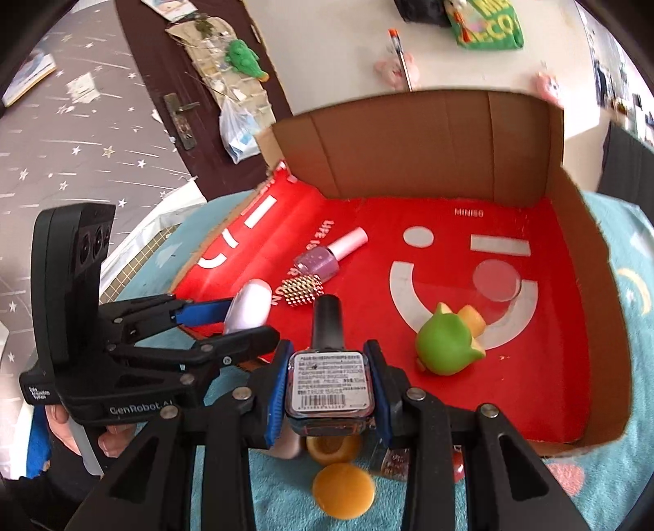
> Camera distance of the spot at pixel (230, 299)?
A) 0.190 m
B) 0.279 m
A
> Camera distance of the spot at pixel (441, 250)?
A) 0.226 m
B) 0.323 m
A
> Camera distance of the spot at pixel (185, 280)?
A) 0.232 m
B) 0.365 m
A
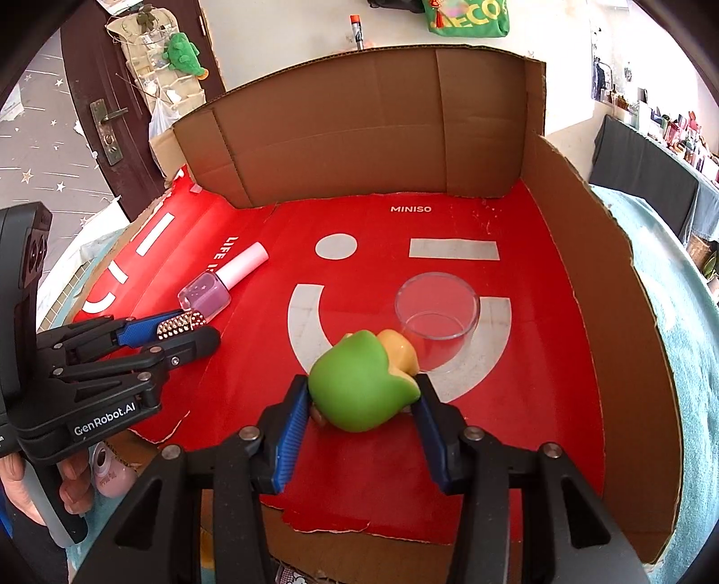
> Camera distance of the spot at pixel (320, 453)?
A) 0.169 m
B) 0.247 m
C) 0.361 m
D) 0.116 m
D
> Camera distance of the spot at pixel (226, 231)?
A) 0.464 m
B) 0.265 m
B
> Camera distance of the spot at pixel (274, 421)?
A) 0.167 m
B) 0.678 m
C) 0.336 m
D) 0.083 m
D
